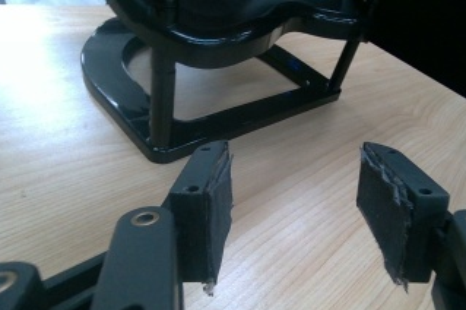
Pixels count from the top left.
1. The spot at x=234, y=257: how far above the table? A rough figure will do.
0cm
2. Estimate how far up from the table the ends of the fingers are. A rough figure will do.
11cm
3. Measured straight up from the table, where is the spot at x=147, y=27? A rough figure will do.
10cm
